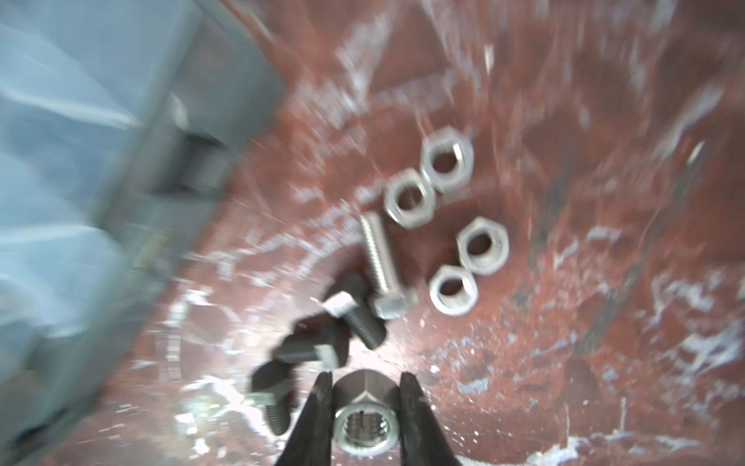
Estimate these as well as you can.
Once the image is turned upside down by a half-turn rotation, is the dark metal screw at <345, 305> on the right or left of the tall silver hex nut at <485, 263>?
right

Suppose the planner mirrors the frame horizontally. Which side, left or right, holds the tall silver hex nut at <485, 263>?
left

